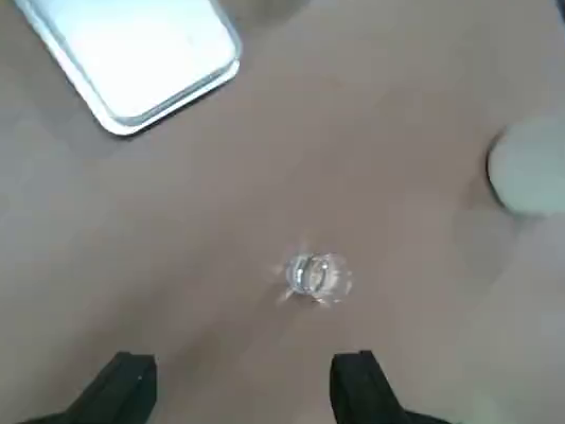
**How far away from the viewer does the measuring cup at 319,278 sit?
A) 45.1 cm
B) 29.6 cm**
A)

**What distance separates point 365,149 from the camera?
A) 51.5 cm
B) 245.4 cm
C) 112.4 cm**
A)

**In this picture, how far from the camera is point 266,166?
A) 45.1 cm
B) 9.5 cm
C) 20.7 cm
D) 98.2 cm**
A)

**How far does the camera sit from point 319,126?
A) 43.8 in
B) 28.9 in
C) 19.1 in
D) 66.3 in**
C)

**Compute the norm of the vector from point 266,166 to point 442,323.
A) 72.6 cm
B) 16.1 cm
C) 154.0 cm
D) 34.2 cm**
D)

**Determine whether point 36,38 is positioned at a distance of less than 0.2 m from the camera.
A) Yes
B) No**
B)

